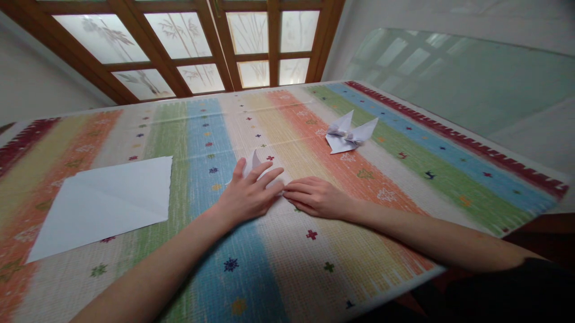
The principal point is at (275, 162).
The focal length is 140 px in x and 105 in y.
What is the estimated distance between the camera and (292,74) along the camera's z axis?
5.968 feet

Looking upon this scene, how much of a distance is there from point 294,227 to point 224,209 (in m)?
0.14

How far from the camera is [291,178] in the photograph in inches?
12.98

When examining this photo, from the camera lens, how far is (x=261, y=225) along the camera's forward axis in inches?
10.36

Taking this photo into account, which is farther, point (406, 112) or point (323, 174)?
point (406, 112)

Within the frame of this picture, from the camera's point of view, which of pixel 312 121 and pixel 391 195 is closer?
pixel 391 195

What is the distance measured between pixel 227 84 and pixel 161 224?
2127 mm

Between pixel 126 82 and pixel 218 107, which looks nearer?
pixel 218 107

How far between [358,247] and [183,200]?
354 mm

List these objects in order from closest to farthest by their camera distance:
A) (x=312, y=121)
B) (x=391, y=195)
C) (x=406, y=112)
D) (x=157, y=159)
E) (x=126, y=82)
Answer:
(x=391, y=195)
(x=157, y=159)
(x=312, y=121)
(x=406, y=112)
(x=126, y=82)

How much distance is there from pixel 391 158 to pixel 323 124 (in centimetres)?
23.5

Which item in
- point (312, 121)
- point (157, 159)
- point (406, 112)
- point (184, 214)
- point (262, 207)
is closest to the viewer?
point (262, 207)

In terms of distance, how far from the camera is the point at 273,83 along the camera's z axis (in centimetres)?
190.0

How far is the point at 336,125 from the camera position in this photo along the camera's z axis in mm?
386

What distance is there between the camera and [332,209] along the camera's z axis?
23.6 cm

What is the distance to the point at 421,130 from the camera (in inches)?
17.96

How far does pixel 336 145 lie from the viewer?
391 mm

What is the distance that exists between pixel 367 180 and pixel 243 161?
0.963 ft

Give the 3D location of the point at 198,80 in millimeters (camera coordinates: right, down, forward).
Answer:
(-894, -1271, 1622)

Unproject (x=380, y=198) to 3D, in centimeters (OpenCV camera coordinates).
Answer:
(22.8, 10.5, 30.2)

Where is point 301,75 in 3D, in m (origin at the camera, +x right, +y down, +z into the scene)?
(0.354, -1.537, 1.863)

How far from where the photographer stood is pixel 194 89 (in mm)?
1706

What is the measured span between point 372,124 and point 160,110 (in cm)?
71.5
